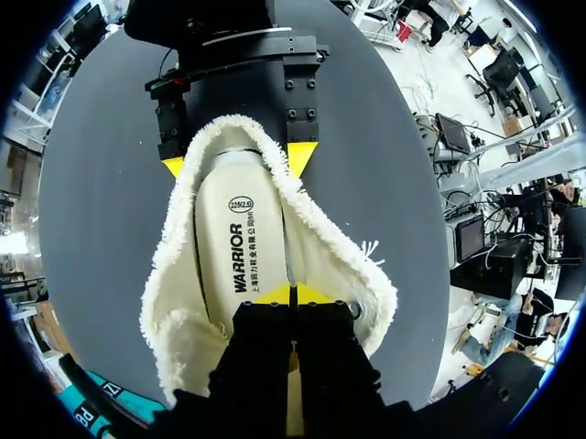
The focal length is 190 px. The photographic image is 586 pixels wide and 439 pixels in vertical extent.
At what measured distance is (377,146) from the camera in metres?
0.17

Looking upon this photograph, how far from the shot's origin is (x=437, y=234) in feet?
0.56

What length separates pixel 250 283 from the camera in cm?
12.9

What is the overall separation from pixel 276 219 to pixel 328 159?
0.240 feet

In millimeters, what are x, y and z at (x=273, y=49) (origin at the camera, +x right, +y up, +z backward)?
(-13, 104, -88)

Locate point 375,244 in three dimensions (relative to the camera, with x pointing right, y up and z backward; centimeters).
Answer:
(7.3, -2.6, -16.2)

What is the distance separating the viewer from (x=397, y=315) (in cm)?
16.0

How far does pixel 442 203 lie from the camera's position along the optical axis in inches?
33.77

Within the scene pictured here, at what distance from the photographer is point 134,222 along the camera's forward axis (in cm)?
14.1

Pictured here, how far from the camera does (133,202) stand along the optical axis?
0.466 ft

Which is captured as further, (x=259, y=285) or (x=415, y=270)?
(x=415, y=270)

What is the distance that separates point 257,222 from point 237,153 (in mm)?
52

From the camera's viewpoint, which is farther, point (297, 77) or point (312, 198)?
point (312, 198)

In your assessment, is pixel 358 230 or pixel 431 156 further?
pixel 431 156

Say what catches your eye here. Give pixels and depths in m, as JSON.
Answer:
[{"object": "insole", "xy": [240, 251], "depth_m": 0.129}]

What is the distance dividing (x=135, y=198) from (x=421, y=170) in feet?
0.97

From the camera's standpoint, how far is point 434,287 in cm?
16.7

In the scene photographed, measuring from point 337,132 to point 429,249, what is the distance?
0.15m
